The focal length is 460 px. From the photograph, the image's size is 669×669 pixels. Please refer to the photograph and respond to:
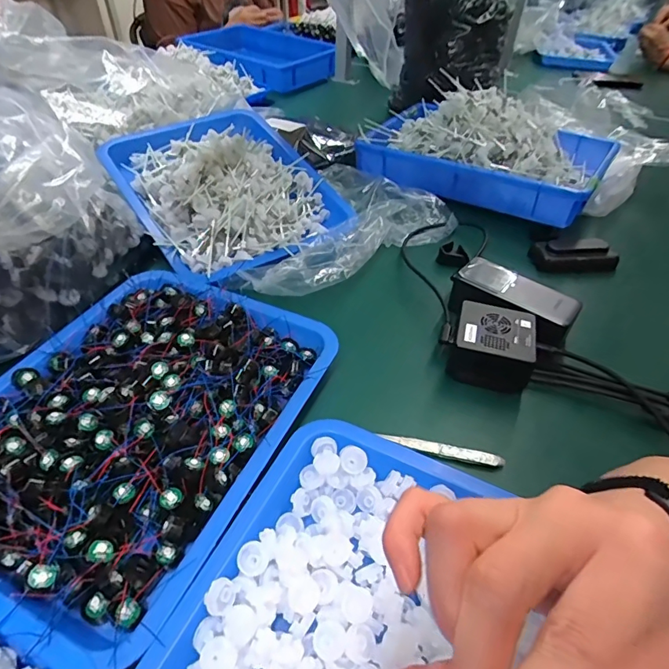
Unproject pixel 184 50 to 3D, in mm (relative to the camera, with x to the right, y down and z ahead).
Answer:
(-311, -587, 946)

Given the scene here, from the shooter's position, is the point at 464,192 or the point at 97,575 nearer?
the point at 97,575

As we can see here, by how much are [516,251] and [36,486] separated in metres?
0.596

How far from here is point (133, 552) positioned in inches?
12.53

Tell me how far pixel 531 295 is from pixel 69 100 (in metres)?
0.689

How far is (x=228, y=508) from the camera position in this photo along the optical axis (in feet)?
1.092

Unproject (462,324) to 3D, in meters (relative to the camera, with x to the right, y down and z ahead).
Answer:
(0.128, -0.010, 0.459)

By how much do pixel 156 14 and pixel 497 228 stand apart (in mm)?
1438

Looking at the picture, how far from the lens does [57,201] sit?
0.466 meters

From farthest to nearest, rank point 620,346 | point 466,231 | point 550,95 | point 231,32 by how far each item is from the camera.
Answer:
point 231,32, point 550,95, point 466,231, point 620,346

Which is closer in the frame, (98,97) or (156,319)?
(156,319)

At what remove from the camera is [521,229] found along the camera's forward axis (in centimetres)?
66.6

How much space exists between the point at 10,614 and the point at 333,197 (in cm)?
55.7

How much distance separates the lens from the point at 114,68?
26.75 inches

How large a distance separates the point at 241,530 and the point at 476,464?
204 mm

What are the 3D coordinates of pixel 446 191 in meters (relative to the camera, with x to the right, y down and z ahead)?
(0.174, -0.223, 0.713)

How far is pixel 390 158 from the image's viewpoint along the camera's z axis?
2.350ft

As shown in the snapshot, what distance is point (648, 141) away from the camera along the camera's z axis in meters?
0.836

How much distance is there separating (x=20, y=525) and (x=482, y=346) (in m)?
0.399

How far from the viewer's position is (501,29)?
2.899ft

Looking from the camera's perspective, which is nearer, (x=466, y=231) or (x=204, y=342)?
(x=204, y=342)

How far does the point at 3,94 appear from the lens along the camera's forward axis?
51.5cm

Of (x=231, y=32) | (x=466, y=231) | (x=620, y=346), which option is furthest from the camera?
(x=231, y=32)
